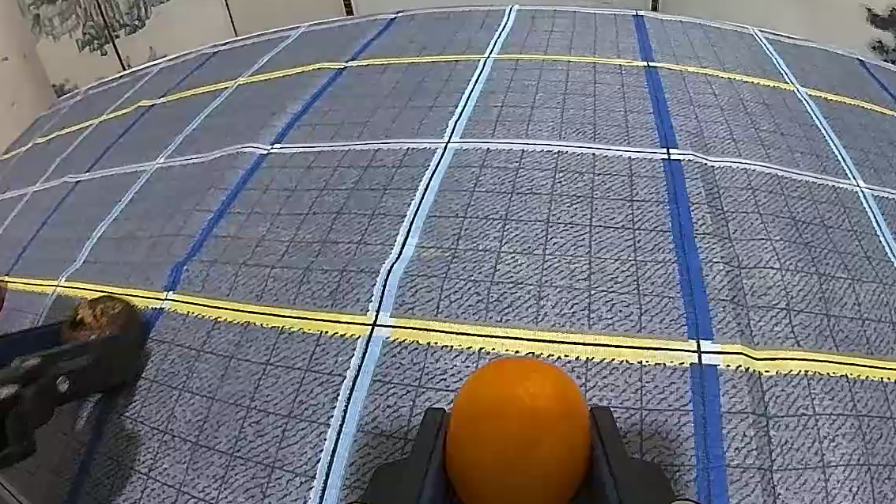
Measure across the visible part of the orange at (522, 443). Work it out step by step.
Physical size ≈ 3.2 cm
Edge pixels: (444, 438), (591, 448)
Size in pixels = √((591 - 444)² + (448 - 438)²) = 147 px
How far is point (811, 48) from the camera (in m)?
0.32
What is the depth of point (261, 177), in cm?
21.9
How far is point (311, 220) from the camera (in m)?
0.19
